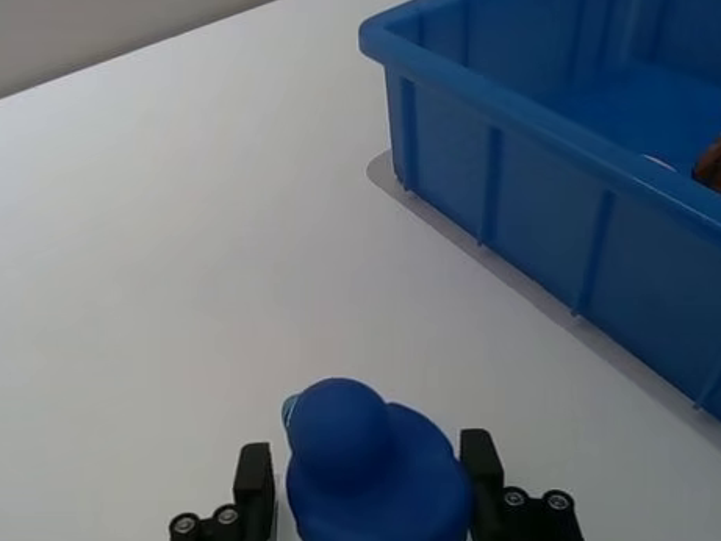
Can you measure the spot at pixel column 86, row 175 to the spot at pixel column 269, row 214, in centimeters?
roughly 9.5 centimeters
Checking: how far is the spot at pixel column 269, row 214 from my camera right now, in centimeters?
roughly 26.5 centimeters
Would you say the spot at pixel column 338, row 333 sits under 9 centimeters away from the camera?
no
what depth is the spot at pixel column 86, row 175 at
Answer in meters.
roughly 0.285 meters
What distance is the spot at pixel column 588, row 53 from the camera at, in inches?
roughly 12.1 inches
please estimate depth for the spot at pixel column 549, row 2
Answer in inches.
roughly 10.6 inches
